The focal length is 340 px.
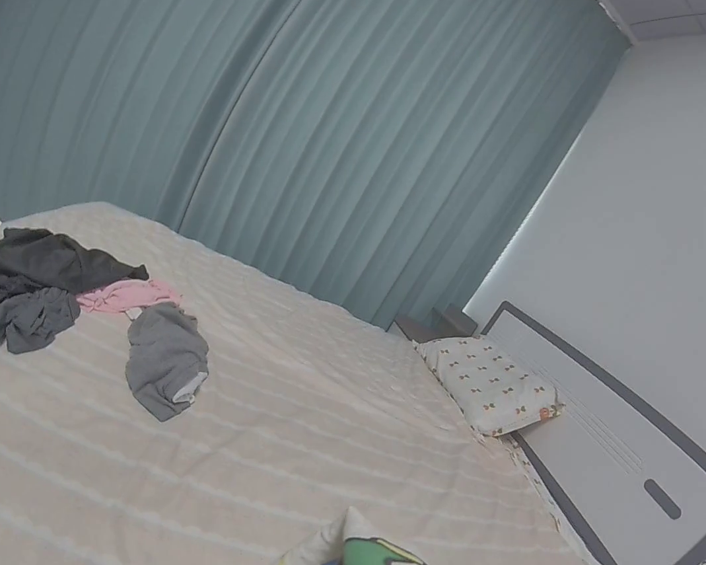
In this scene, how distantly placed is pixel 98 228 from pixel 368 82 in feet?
4.430

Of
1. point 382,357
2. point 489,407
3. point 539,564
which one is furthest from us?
point 382,357

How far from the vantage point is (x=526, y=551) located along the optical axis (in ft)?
1.864

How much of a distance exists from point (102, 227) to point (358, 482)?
47.12 inches

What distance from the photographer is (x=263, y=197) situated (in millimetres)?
1724

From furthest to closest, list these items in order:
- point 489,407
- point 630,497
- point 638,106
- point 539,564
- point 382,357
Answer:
point 638,106
point 382,357
point 489,407
point 630,497
point 539,564

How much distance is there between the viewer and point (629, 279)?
3.747 ft

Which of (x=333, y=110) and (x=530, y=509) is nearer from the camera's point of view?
(x=530, y=509)

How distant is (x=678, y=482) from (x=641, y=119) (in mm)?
1785

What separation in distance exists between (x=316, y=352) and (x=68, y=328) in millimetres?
672

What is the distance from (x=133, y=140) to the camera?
151.9 cm

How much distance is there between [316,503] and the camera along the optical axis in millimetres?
476

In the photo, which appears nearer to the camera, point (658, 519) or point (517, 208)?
point (658, 519)

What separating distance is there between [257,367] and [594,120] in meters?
2.315

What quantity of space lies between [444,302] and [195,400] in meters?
1.745

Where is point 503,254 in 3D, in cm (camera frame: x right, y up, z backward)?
(90.9, 19.9, -200.2)

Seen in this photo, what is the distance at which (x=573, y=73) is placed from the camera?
1.741 meters

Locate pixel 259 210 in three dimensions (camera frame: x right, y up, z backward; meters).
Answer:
(-0.471, 0.372, -1.740)

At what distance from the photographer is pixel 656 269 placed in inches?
41.29

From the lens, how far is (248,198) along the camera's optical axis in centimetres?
170.8

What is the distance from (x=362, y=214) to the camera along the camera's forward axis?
184.5 centimetres

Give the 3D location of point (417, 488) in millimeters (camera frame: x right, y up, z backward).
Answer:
(138, -438, -638)

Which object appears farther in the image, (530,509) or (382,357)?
(382,357)
